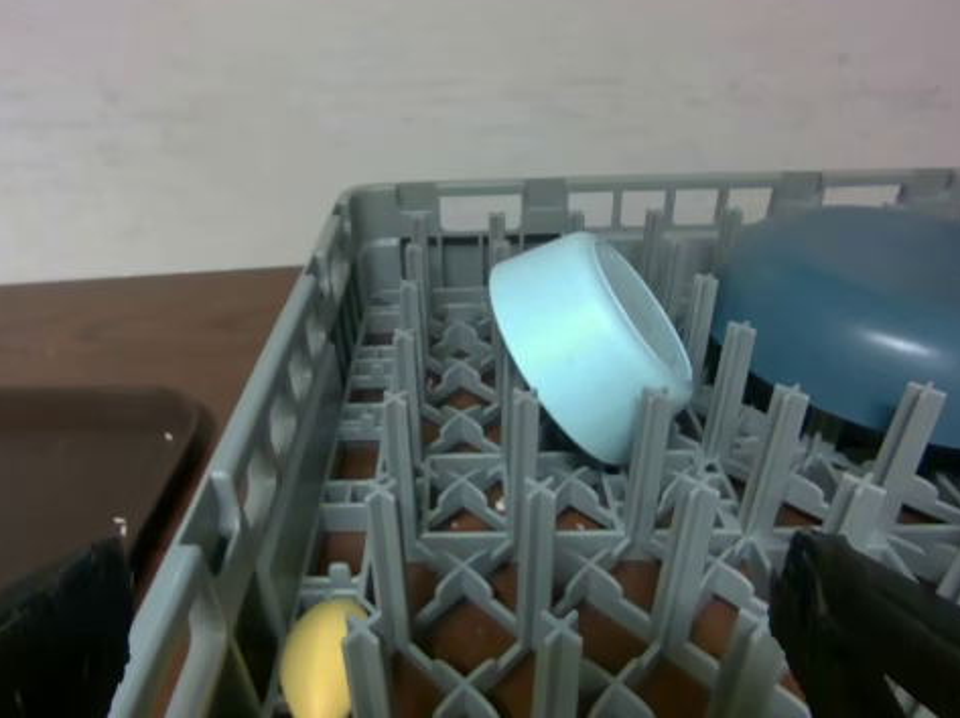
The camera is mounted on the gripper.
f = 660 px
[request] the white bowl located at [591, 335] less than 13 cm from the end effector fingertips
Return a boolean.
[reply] false
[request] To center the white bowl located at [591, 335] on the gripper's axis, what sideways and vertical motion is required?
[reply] 6.2 cm to the right, then 4.0 cm down
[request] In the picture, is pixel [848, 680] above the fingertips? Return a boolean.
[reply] false
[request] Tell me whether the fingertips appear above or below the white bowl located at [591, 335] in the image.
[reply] below
